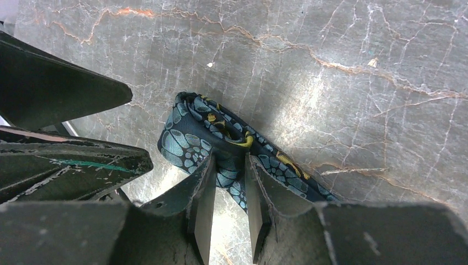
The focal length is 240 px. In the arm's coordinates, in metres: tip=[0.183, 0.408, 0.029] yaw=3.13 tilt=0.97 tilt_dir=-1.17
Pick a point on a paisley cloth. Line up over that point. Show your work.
Paisley cloth: pixel (203, 129)
Going straight down, the gripper lands at: (230, 160)
Error right in the image ≈ -0.010 m
Error up in the image ≈ 0.020 m
Image right, in the arm's axes = (cos(yaw), sin(yaw)) = (cos(3.13), sin(3.13)) = (-1.000, 0.012)
Image up, in the arm's axes = (-sin(yaw), cos(yaw)) = (-0.012, -1.000)
Move = error right × image right + error up × image up = -0.010 × (-1.000, 0.012) + 0.020 × (-0.012, -1.000) = (0.010, -0.020) m
Target = tip + move = (0.183, 0.408) + (0.010, -0.020) = (0.193, 0.388) m
Distance to move = √(0.010² + (-0.020)²) = 0.022 m
Lined up already (within 0.02 m)? 0.022 ≥ 0.02, so no
